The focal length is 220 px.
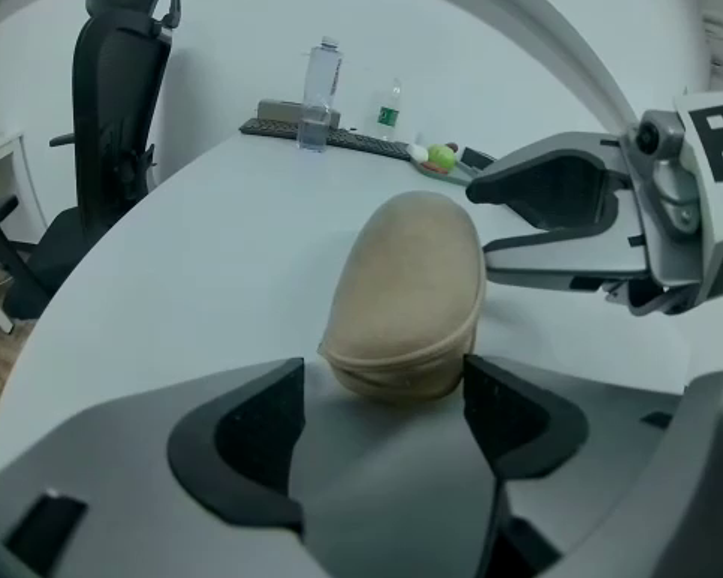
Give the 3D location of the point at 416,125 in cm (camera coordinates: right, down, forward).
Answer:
(19.7, -59.9, 68.0)

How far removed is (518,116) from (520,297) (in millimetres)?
991

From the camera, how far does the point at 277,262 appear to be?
0.179 meters

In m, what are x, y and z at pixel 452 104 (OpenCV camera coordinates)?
(0.331, -0.677, 0.624)

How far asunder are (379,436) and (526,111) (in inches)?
47.19

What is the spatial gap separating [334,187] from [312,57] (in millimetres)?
272

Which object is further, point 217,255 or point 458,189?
point 458,189

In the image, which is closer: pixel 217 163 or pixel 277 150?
pixel 217 163

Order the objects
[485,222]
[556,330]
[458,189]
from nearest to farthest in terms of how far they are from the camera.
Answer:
[556,330]
[485,222]
[458,189]

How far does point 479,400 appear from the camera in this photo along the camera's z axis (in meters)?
0.074

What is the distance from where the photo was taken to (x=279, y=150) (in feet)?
1.248

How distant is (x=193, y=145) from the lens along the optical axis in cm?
61.1

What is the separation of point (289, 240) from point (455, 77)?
0.876 m

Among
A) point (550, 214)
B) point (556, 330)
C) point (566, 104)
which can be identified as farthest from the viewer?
point (566, 104)

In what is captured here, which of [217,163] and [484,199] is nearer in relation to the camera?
[484,199]

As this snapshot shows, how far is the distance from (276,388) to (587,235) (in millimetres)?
146

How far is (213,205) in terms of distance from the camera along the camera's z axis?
0.691ft

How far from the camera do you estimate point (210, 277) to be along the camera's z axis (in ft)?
0.499

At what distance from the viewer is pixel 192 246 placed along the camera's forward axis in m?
0.167

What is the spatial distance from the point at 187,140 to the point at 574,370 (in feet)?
3.560

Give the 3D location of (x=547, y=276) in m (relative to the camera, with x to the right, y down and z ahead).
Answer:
(0.092, -0.003, 0.093)

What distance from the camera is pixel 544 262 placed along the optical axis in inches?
3.67

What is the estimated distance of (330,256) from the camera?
0.651 feet
